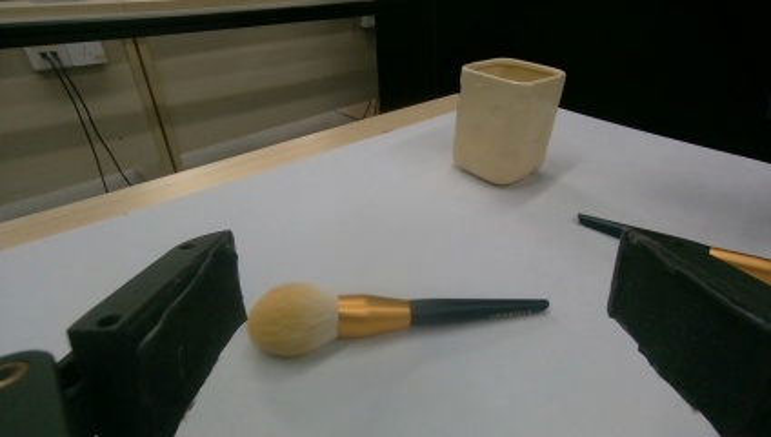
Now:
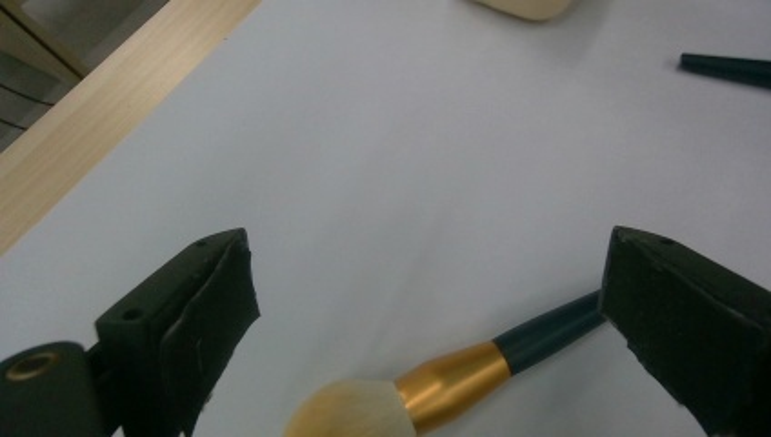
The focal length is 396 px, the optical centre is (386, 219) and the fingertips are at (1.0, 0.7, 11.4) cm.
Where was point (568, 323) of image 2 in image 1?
[463, 305]
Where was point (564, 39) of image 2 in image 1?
[513, 196]
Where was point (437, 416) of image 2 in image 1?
[355, 321]
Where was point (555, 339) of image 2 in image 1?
[449, 311]
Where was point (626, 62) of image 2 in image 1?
[546, 213]
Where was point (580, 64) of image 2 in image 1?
[518, 208]
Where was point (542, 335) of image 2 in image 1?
[440, 306]
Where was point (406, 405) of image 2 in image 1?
[339, 305]
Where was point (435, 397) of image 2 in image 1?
[358, 307]
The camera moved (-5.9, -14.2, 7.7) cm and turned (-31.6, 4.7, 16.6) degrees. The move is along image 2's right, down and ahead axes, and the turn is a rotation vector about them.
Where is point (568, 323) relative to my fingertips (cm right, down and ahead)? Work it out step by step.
Same point in image 1: (463, 305)
Lens distortion: small
With the camera's turn undone = (463, 305) rotated by (31.6, -4.7, -16.6) degrees = (421, 61)
Disparity in y = 61 - 323 = -262 px
Pixels from centre = 61 - 219 = -158 px
Depth = (focal length * move down - pixels from centre * move ahead) / disparity = (396 * (-14.2) - (-158) * 7.7) / (-262) = (-5623.2 - (-1216.6)) / (-262) = -4406.6 / (-262) = 16.8 cm
Right of the camera = (x - centre x) * depth / focal length = (568 - 386) * 16.8 / 396 = 7.7 cm
Down from the camera = (y - centre y) * depth / focal length = (323 - 219) * 16.8 / 396 = 4.4 cm
Offset = (right, down, depth) - fingertips = (7.7, 4.4, 16.8) - (1.0, 0.7, 11.4) = (6.7, 3.7, 5.4) cm
If I closed now, would that point be between the fingertips? no
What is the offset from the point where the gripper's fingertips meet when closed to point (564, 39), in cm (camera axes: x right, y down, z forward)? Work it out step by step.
Same point in image 1: (513, 196)
Lens distortion: small
With the camera's turn undone = (513, 196) rotated by (31.6, -4.7, -16.6) degrees = (453, -93)
Disparity in y = -93 - 39 = -132 px
Pixels from centre = -93 - 219 = -312 px
Depth = (focal length * move down - pixels from centre * move ahead) / disparity = (396 * (-14.2) - (-312) * 7.7) / (-132) = (-5623.2 - (-2402.4)) / (-132) = -3220.8 / (-132) = 24.4 cm
Right of the camera: about 11.1 cm
Down from the camera: about -11.2 cm
Offset = (right, down, depth) - fingertips = (11.1, -11.2, 24.4) - (1.0, 0.7, 11.4) = (10.1, -11.9, 13.0) cm
If I closed now, would that point be between the fingertips? no
